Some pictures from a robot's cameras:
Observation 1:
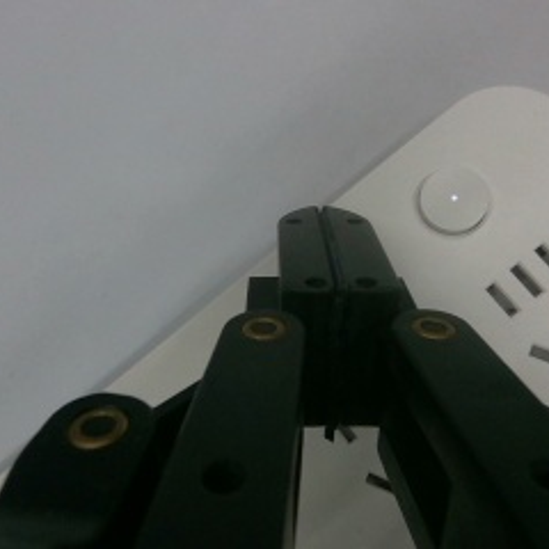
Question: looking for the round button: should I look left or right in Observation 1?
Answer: Right

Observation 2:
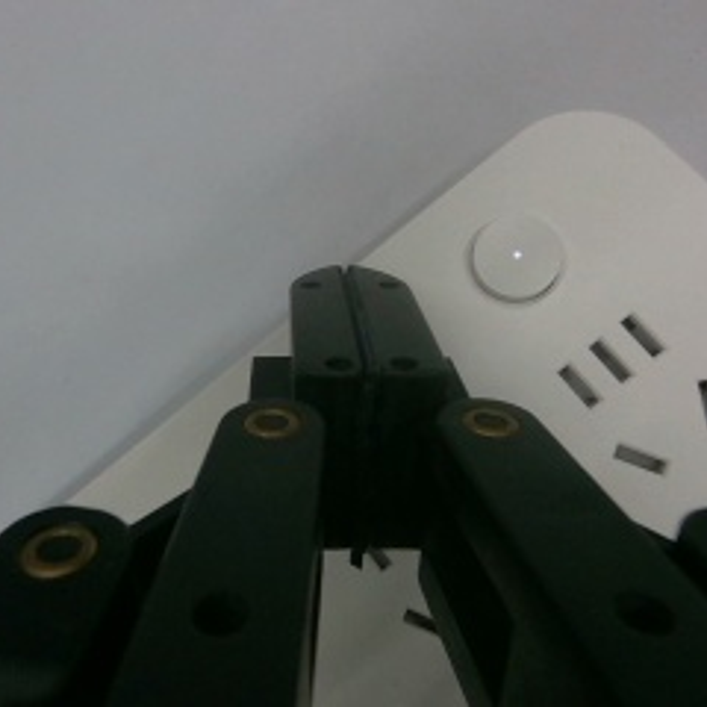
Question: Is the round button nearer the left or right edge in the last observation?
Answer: Right

